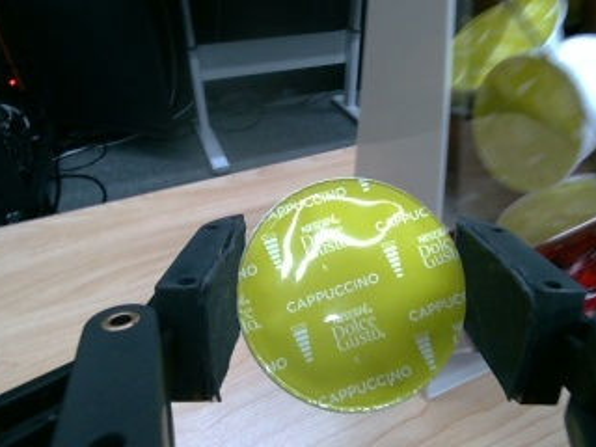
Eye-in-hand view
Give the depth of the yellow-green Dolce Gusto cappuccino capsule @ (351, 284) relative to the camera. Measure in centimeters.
8.2 centimeters.
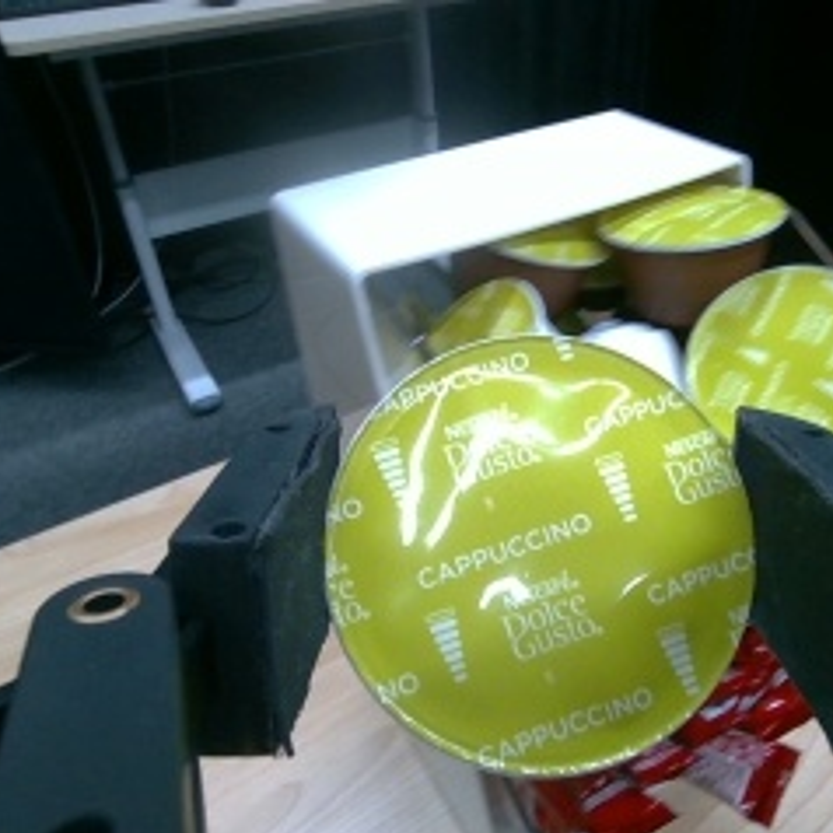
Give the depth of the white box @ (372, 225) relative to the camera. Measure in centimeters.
21.1 centimeters.
